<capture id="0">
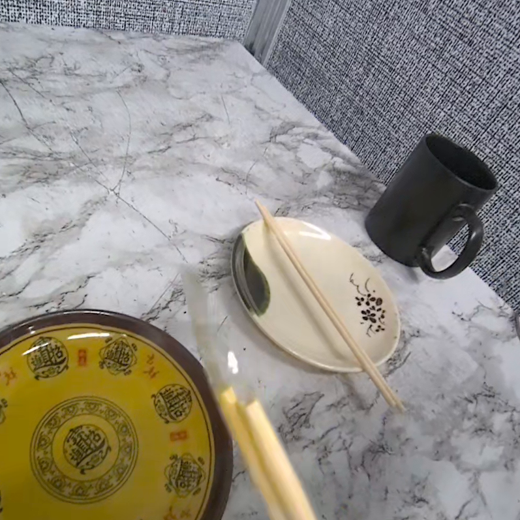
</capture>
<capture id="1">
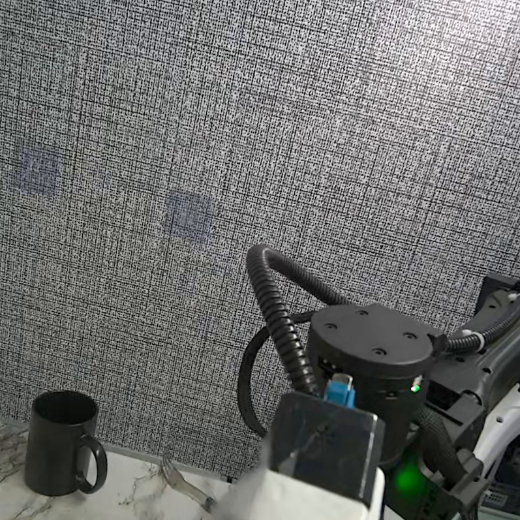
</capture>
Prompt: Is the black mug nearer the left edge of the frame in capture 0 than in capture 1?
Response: No.

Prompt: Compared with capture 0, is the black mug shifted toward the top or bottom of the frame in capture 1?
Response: Bottom.

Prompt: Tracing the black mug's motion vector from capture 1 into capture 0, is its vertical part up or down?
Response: Up.

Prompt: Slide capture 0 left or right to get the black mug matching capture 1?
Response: Left.

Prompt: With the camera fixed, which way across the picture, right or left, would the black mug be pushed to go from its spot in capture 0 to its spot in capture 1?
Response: Left.

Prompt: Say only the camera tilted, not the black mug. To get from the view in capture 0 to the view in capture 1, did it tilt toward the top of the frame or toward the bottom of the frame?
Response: Toward the top of the frame.

